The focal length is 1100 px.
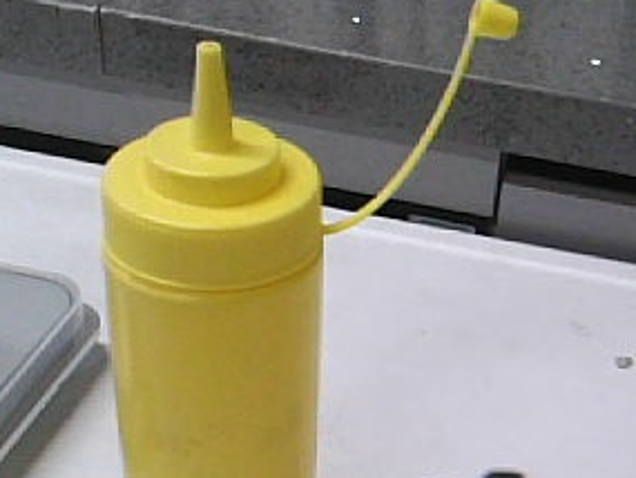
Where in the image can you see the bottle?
[210, 356]

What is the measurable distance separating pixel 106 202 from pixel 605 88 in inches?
12.80

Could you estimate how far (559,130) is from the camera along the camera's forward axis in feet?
1.833

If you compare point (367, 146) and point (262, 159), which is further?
point (367, 146)

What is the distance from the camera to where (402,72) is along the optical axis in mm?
574

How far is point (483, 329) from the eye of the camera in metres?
0.538

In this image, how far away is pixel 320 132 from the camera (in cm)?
62.3

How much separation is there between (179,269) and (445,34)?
0.342m

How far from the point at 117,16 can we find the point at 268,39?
84 mm

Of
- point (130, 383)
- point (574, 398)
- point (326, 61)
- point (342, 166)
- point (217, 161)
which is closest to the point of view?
point (217, 161)

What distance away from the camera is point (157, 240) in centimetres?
30.8

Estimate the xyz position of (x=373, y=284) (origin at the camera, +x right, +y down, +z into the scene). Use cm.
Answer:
(2.9, 2.4, 57.0)

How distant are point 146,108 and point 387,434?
10.55 inches

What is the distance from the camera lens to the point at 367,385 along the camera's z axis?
1.644 feet

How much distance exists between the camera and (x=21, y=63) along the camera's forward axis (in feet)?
2.153

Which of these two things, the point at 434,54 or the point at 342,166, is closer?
the point at 434,54

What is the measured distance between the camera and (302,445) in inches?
14.20

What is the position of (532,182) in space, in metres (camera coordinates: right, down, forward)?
(0.118, -0.032, 0.598)
